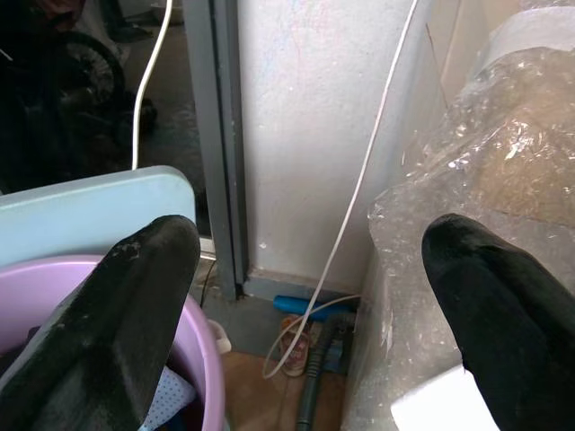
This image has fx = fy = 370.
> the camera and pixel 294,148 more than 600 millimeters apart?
Yes
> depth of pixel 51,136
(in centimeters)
Depth: 106.5 centimeters.
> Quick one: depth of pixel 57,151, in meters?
About 1.093 meters.
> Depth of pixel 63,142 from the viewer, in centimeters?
111.4 centimeters, roughly.
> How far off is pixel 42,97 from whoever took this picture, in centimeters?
102.5 centimeters from the camera.
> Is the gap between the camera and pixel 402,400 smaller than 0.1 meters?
No
